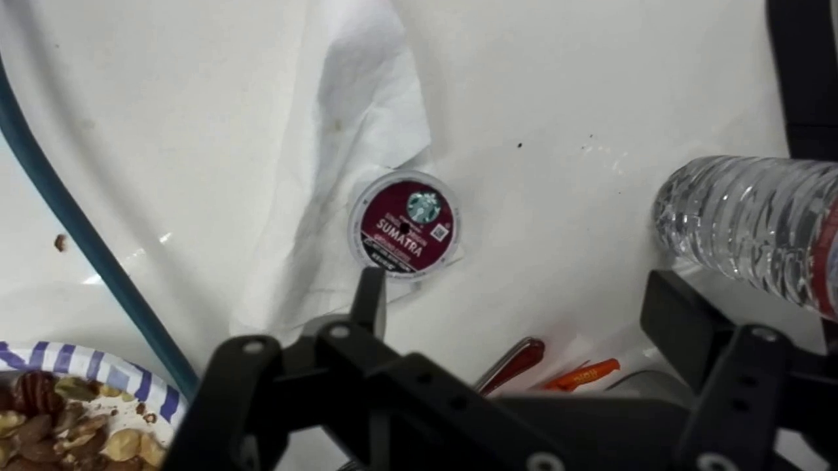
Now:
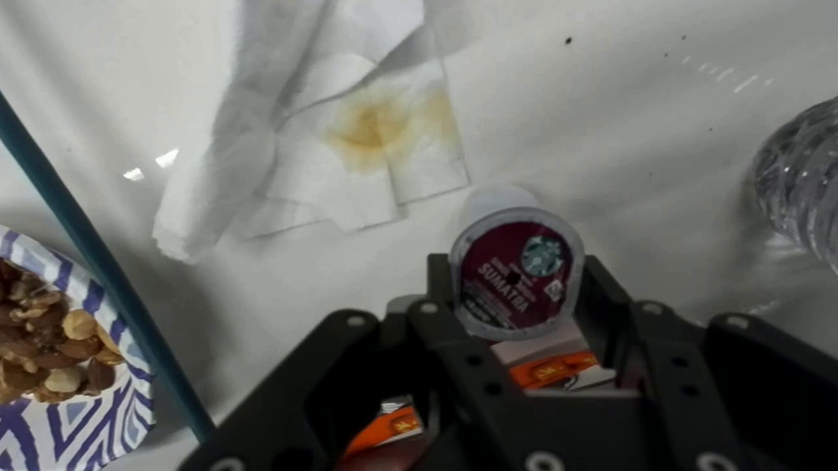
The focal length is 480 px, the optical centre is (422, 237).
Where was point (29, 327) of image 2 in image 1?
[69, 458]
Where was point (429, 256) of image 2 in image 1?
moved
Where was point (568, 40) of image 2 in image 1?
[519, 145]
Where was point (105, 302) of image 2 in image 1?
[179, 404]
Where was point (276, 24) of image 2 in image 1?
[331, 155]
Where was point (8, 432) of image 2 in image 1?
out of view
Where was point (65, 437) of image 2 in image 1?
out of view
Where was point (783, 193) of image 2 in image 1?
[676, 229]
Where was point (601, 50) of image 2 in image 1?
[541, 149]
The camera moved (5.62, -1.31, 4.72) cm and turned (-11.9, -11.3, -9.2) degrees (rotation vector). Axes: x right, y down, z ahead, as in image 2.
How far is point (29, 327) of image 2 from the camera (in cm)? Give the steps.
Same point in image 1: (69, 458)
Lens distortion: small
Corrected for the turn = (69, 458) rotated by (11.9, 11.3, 9.2) degrees = (194, 288)
Parallax in x = 194 - 29 = 165 px
Pixels from centre = 194 - 422 = -228 px
Depth = (focal length * move right - pixels from centre * move ahead) / parallax = (480 * 5.62 - (-228) * 4.72) / 165 = (2697.6 - (-1076.16)) / 165 = 3773.76 / 165 = 22.9 cm
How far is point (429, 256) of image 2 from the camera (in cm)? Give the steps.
Same point in image 1: it moved, so can't triangulate
Depth ≈ 16.1 cm
